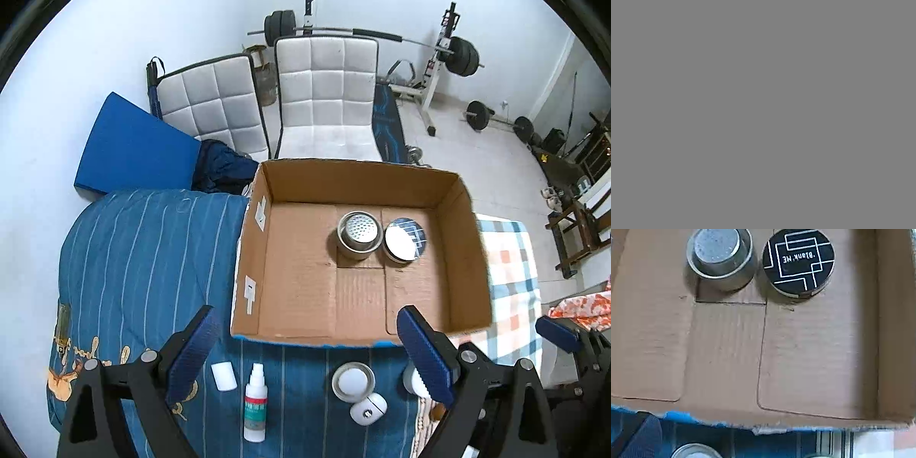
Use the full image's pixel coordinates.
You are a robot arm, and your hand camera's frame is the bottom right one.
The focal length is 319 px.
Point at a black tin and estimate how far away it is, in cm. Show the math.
Pixel: (798, 260)
Opposite edges: (762, 250), (832, 273)
Apparent size = sqrt((832 - 762)^2 + (273 - 250)^2) = 74 px
Real size ≈ 7.3 cm
Depth = focal length * real size / apparent size = 319 * 7.3 / 74 = 31.5 cm
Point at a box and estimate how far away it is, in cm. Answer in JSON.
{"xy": [738, 294], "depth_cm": 34.0}
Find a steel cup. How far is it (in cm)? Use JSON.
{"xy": [720, 255], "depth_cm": 29.2}
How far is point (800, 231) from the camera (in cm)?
31.8
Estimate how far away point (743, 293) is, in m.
0.341
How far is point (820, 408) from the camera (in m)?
0.302
